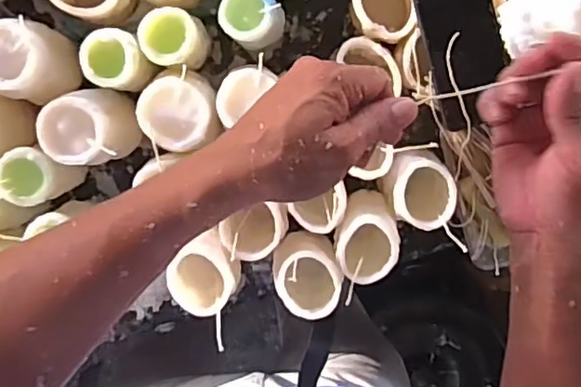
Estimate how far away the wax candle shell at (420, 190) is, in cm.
61.2
